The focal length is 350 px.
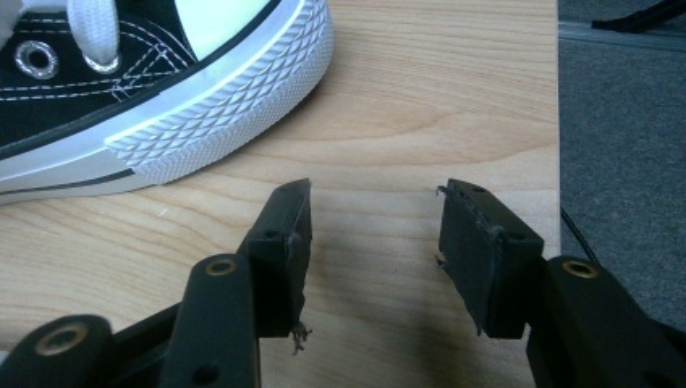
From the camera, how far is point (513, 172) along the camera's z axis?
0.12 m

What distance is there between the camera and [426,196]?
121mm

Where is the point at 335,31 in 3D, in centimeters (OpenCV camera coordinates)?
(-0.3, -7.9, 17.1)

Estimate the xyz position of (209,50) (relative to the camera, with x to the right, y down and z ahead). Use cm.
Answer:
(-4.1, -4.4, 10.7)

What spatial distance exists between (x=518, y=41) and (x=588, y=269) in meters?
0.13

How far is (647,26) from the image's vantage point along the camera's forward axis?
1.00 m

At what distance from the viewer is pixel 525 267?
0.222 feet

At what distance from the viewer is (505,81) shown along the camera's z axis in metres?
0.14

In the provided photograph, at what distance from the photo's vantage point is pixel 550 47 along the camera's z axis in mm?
153

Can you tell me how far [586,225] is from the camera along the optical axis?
2.439 ft

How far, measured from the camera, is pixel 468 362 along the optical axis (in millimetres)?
94

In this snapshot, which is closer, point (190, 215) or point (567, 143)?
point (190, 215)

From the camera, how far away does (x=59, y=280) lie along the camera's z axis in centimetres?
11.7

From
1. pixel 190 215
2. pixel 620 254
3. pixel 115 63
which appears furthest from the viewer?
pixel 620 254

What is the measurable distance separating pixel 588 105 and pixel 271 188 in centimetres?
104.4

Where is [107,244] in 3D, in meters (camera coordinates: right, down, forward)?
(-0.082, 0.018, 0.122)

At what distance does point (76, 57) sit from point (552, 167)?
15.4 cm

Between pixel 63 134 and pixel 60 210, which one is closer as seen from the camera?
pixel 63 134

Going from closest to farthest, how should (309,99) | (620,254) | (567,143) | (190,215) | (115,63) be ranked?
(115,63), (190,215), (309,99), (620,254), (567,143)

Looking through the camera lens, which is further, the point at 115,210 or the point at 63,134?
the point at 115,210

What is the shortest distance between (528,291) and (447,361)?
0.04 metres

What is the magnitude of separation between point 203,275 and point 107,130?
71 mm
